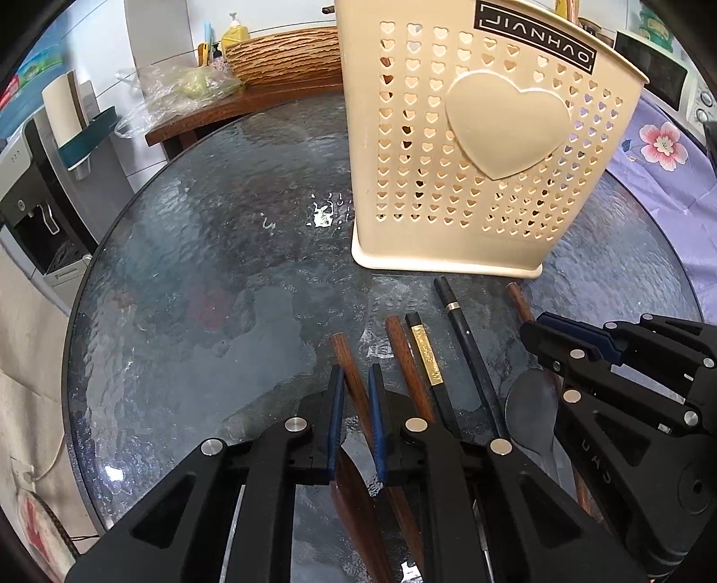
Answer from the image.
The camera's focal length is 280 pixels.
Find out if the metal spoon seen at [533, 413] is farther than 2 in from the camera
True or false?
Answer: true
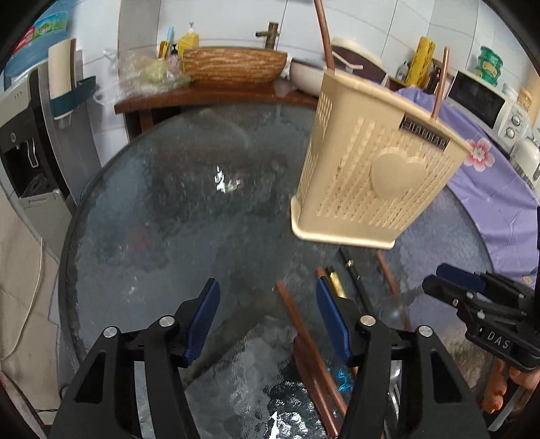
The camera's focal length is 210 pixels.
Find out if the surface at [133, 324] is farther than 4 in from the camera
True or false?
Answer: true
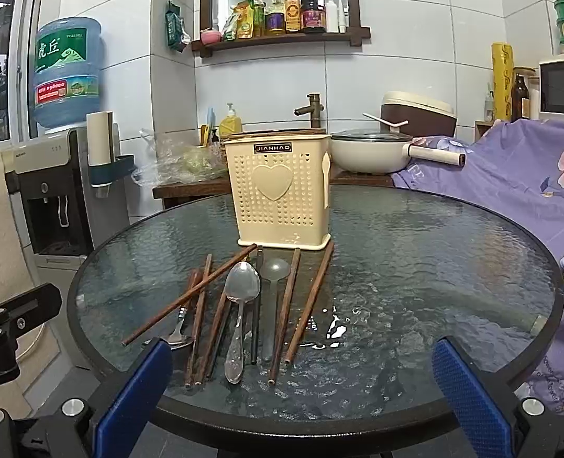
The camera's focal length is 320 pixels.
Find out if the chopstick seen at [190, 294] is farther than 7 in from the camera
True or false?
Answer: true
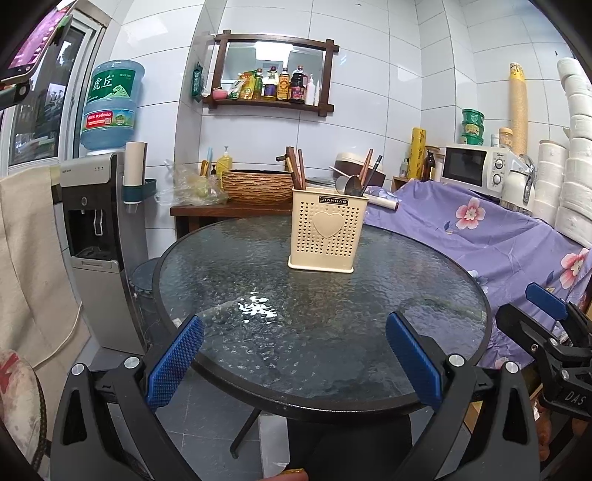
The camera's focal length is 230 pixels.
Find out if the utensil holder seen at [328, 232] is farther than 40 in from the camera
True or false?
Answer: false
